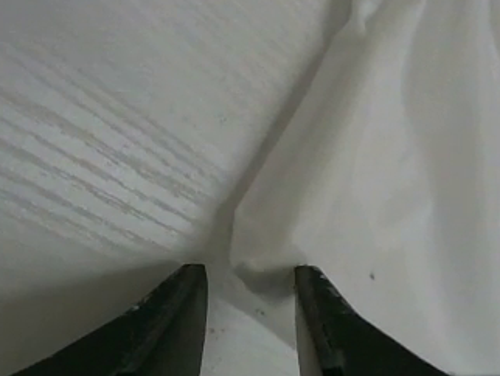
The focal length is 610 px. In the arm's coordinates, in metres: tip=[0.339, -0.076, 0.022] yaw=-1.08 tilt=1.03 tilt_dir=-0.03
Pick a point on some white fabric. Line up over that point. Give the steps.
White fabric: pixel (471, 171)
Spot straight below the gripper: (219, 274)
Error right in the image ≈ 0.094 m
Error up in the image ≈ 0.027 m
Image right, in the arm's axes = (cos(yaw), sin(yaw)) = (cos(-1.08), sin(-1.08)) = (0.471, -0.882)
Image up, in the arm's axes = (-sin(yaw), cos(yaw)) = (0.882, 0.471)
Move = error right × image right + error up × image up = 0.094 × (0.471, -0.882) + 0.027 × (0.882, 0.471) = (0.068, -0.070) m
New position = tip + move = (0.339, -0.076) + (0.068, -0.070) = (0.407, -0.146) m
Length of the move = √(0.068² + (-0.070)²) = 0.098 m
Lined up to begin with (within 0.02 m)? 0.098 ≥ 0.02, so no
